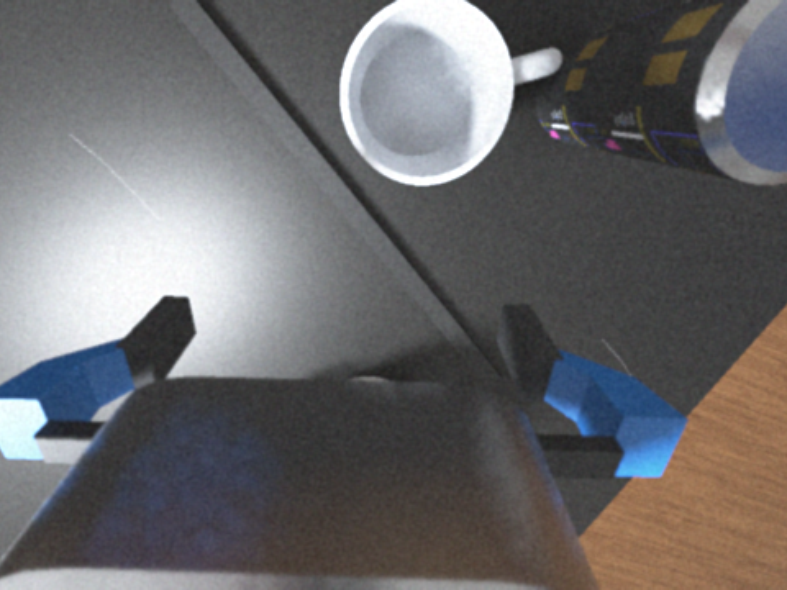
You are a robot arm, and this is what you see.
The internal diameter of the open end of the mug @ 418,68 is 6.5 centimetres.
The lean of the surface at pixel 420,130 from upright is 90 degrees.
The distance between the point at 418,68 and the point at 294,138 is 7.5 centimetres.
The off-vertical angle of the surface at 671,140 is 0 degrees.
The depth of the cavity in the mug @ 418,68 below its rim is 5.8 centimetres.
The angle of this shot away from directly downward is 24 degrees.
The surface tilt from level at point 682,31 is 90 degrees.
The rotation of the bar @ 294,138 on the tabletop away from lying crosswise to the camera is 52 degrees.
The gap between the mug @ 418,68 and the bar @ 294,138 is 2.6 centimetres.
